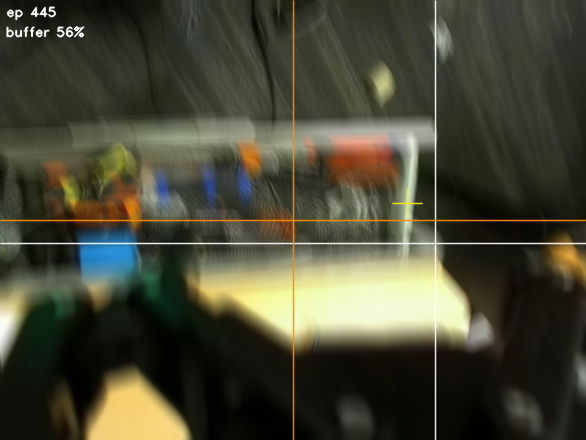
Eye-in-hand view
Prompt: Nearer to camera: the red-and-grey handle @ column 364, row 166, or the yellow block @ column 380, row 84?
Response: the red-and-grey handle

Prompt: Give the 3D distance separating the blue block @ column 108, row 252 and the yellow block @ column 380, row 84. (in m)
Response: about 1.290 m

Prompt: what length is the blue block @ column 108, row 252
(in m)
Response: about 0.071 m

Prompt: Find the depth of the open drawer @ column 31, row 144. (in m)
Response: about 0.508 m

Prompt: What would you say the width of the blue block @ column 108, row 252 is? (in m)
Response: about 0.045 m

